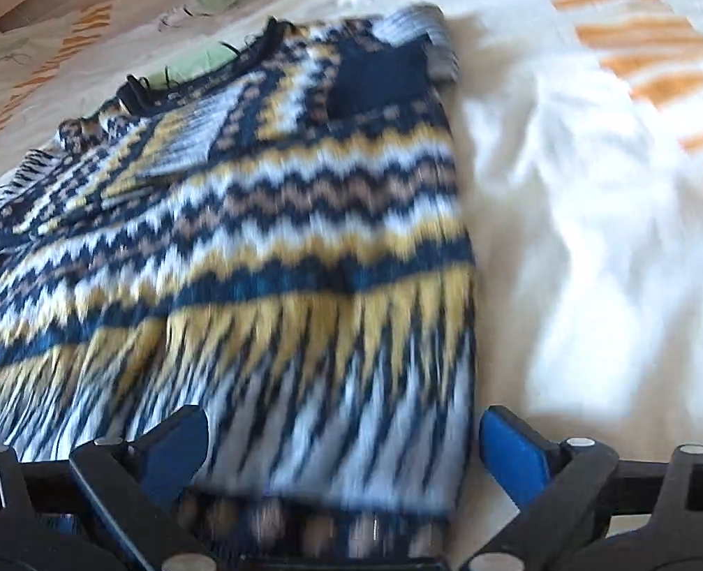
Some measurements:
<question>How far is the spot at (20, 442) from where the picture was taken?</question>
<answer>196mm or so.</answer>
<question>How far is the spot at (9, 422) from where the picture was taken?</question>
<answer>209mm or so.</answer>
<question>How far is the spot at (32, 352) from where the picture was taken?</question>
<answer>248mm or so.</answer>
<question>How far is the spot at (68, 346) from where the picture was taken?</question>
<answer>239mm or so.</answer>
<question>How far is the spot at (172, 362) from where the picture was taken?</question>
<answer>198mm or so.</answer>
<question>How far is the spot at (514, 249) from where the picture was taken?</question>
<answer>192mm or so.</answer>
